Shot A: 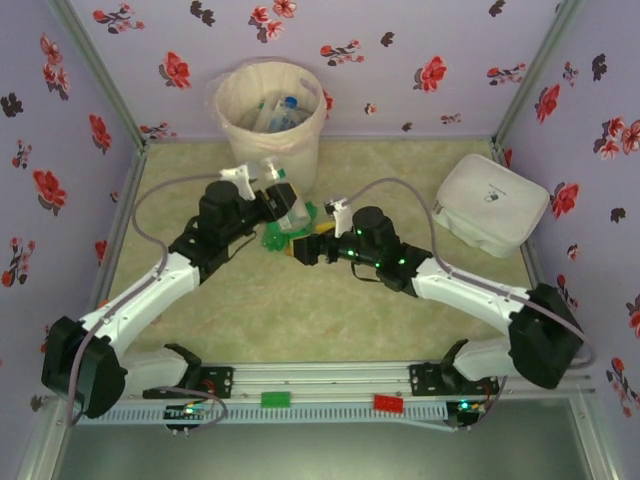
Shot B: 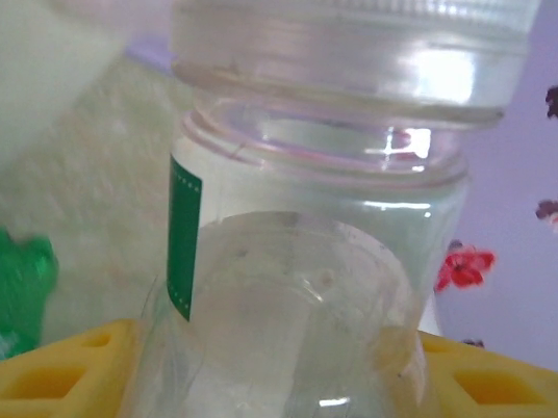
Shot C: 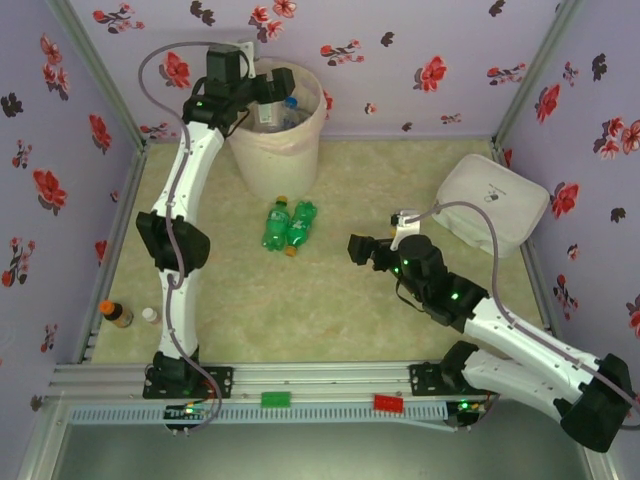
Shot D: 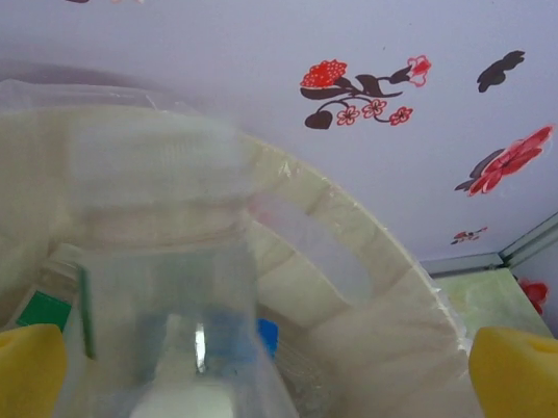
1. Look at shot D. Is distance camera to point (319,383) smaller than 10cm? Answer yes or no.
no
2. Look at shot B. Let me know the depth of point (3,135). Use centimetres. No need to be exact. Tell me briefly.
Roughly 23cm.
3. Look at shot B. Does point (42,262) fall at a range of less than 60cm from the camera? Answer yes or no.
yes
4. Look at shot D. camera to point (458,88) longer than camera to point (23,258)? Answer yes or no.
yes
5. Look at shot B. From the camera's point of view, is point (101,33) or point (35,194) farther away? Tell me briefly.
That would be point (35,194).
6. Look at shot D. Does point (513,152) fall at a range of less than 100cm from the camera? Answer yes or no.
yes
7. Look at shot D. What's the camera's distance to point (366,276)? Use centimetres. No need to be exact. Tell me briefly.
About 21cm from the camera.
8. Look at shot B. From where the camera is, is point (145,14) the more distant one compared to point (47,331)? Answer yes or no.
no
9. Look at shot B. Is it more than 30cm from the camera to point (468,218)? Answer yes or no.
yes
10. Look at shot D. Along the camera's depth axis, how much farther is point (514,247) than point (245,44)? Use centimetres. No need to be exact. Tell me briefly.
by 51cm
